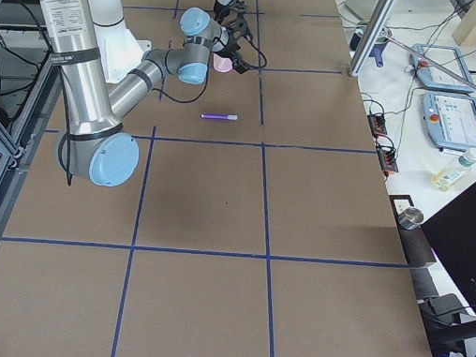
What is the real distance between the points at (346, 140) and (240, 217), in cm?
50.8
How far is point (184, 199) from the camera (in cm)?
111.7
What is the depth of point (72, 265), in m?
0.995
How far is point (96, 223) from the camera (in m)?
1.068
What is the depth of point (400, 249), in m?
1.028
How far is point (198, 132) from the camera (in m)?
1.273
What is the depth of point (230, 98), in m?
1.370
